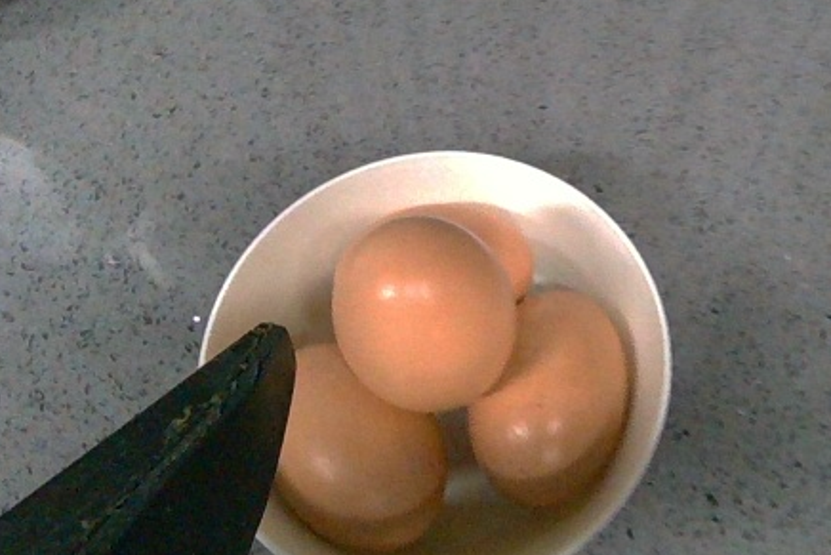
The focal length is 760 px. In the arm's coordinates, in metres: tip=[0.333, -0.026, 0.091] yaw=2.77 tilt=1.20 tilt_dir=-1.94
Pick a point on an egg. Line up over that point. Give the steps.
Egg: pixel (547, 428)
Going straight down, the gripper lands at: (566, 531)
Gap right in the image ≈ -0.004 m
Gap up in the image ≈ 0.021 m
Image right, in the arm's axes = (cos(yaw), sin(yaw)) = (cos(2.77), sin(2.77)) = (-0.932, 0.363)
Image up, in the arm's axes = (-sin(yaw), cos(yaw)) = (-0.363, -0.932)
Move = gap right * image right + gap up * image up = -0.004 * (-0.932, 0.363) + 0.021 * (-0.363, -0.932) = (-0.004, -0.021) m
Target = tip + move = (0.333, -0.026) + (-0.004, -0.021) = (0.329, -0.047) m
Distance to move = sqrt((-0.004)^2 + (-0.021)^2) = 0.021 m
Lined up before the move (within 0.02 m)? 0.021 >= 0.02, so no
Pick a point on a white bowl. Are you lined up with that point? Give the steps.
White bowl: pixel (486, 546)
Going straight down, the gripper lands at: (566, 531)
Gap right in the image ≈ -0.018 m
Gap up in the image ≈ -0.001 m
Image right, in the arm's axes = (cos(yaw), sin(yaw)) = (cos(2.77), sin(2.77)) = (-0.932, 0.363)
Image up, in the arm's axes = (-sin(yaw), cos(yaw)) = (-0.363, -0.932)
Move = gap right * image right + gap up * image up = -0.018 * (-0.932, 0.363) + (-0.001) * (-0.363, -0.932) = (0.017, -0.006) m
Target = tip + move = (0.333, -0.026) + (0.017, -0.006) = (0.350, -0.032) m
Distance to move = sqrt(0.017^2 + (-0.006)^2) = 0.018 m
Lined up (within 0.02 m)? 0.018 < 0.02, so yes
